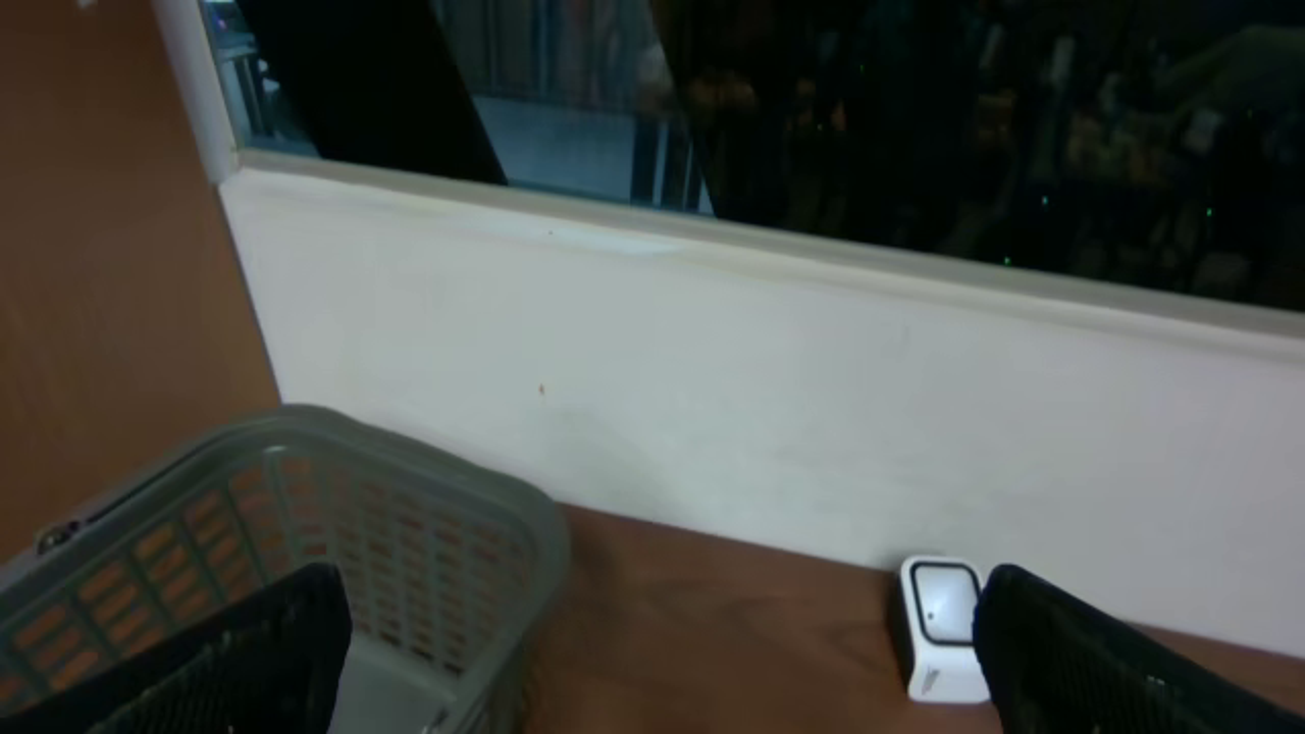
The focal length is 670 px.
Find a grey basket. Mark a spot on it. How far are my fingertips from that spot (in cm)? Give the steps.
Where the fingertips would meet: pixel (650, 602), depth ≈ 9.5 cm
Grey basket: pixel (300, 488), depth ≈ 53.2 cm
Ahead = object depth - fingertip depth = 53.2 - 9.5 = 43.7 cm
Right of the fingertips ≈ -28.7 cm
Down from the fingertips ≈ 6.4 cm
Straight-line distance = √(ahead² + right² + down²) = √(43.7² + (-28.7)² + 6.4²) = 52.7 cm
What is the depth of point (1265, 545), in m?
0.667
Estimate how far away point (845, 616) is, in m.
0.733
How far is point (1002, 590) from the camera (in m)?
0.089
